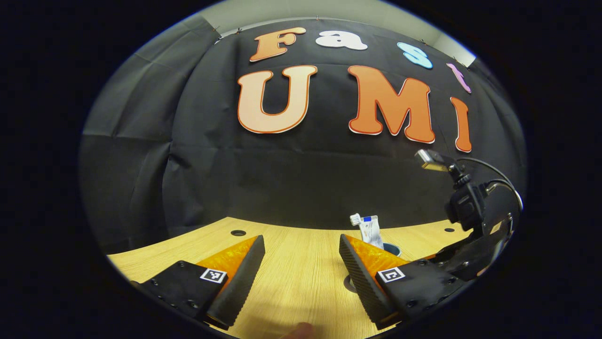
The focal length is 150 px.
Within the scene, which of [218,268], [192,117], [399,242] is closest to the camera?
[218,268]

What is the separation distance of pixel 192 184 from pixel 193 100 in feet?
1.374

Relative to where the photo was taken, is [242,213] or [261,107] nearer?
[261,107]

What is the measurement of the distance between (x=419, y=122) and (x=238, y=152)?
29.30 inches

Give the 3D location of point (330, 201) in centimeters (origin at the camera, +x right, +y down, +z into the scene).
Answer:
(10.9, 12.9, 53.4)

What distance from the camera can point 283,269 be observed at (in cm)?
29.8

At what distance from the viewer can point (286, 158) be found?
531mm

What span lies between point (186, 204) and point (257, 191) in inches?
13.86

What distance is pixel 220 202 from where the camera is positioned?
1.998 feet

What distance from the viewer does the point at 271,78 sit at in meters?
0.492

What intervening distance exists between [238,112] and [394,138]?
62.0cm

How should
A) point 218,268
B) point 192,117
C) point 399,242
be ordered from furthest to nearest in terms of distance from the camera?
point 192,117 > point 399,242 > point 218,268

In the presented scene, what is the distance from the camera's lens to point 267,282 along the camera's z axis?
0.239 meters

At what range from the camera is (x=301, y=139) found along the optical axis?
20.08 inches

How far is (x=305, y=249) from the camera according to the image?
406 millimetres

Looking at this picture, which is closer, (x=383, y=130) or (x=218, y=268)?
(x=218, y=268)

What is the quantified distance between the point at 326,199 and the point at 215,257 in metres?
0.482

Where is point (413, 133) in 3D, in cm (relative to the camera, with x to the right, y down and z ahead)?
(42.9, -16.5, 42.9)

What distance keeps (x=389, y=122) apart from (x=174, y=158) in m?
0.844

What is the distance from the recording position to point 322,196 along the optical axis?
53.5cm

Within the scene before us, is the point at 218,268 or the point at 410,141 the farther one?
the point at 410,141

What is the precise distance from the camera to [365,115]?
0.455 meters

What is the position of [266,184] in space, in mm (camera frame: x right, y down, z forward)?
(-131, 58, 561)
